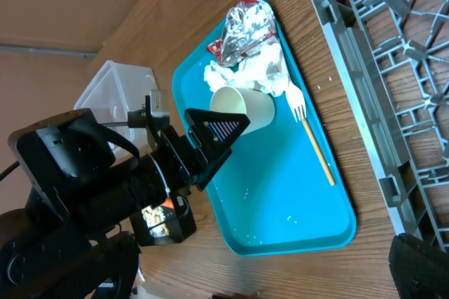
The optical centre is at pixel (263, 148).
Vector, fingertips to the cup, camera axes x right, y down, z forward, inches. (-1.7, -4.2, 12.1)
